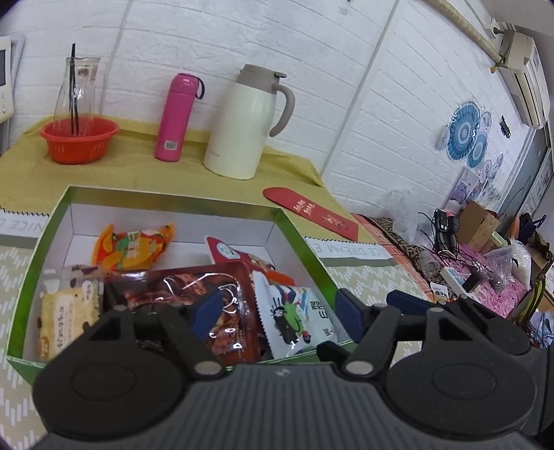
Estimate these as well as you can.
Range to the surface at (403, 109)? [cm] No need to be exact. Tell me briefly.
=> The distance between the lens and the surface at (403, 109) is 78 cm.
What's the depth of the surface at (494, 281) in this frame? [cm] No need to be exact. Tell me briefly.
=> From where the picture was taken, the surface at (494, 281) is about 92 cm away.
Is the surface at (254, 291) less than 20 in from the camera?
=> Yes
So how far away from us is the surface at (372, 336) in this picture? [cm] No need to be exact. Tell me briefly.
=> The surface at (372, 336) sits 8 cm from the camera.
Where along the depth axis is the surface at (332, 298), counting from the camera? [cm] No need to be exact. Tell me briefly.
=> Measured from the camera, the surface at (332, 298) is 25 cm away.
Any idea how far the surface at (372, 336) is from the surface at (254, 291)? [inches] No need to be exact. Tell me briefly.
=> From the surface at (372, 336) to the surface at (254, 291) it is 6 in.
